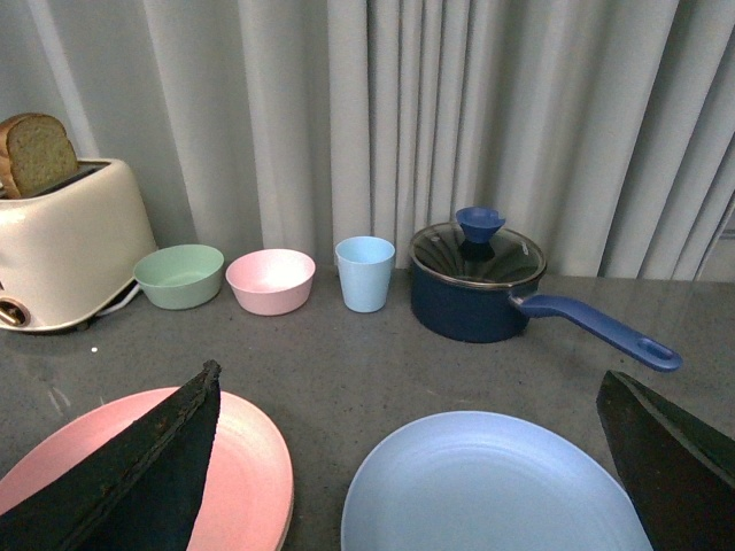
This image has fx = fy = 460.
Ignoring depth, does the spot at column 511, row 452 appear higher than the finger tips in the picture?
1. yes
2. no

2

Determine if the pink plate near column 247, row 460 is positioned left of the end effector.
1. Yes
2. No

1

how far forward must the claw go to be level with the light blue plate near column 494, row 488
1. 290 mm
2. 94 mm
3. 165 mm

3

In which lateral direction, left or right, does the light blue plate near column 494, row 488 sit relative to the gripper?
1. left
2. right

2

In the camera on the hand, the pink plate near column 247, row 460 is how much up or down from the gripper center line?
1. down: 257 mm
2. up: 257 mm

1

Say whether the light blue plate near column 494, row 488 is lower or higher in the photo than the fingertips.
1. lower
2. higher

1

